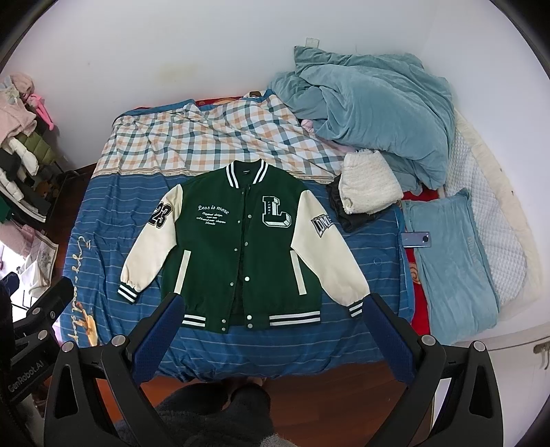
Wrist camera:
Query: Estimate depth: the spot at (401, 120).
Result: approximately 25.1 inches
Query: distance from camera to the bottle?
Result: not found
